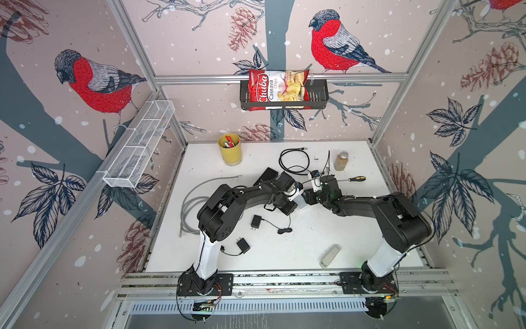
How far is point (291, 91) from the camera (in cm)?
89.0
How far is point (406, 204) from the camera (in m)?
0.52
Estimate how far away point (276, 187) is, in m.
0.73
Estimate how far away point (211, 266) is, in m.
0.62
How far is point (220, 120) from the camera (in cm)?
117.1
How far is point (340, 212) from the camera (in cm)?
71.4
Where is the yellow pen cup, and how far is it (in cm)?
(230, 144), 106.4 cm
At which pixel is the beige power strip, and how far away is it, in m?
(330, 256), 0.780 m
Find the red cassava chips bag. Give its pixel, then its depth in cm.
(264, 86), 89.1 cm
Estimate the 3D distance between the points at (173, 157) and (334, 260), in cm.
99.8
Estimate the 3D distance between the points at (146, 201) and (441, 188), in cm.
124.7
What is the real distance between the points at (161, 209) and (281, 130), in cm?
78.2
